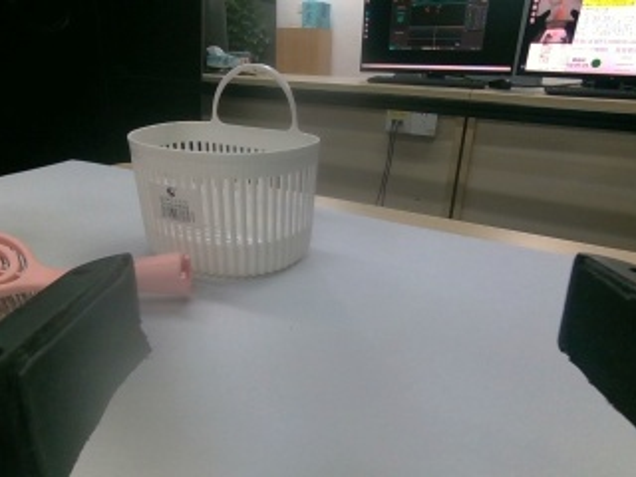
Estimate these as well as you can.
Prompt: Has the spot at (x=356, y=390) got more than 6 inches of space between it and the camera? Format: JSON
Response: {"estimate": true}

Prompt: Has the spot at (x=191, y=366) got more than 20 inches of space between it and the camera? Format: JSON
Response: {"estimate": false}

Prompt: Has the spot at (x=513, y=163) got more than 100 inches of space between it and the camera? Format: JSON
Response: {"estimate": false}

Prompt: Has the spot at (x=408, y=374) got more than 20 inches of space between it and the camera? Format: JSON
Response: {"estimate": false}

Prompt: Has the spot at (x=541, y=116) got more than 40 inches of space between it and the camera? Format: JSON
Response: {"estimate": true}

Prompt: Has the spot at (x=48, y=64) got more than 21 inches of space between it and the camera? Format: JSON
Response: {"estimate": true}

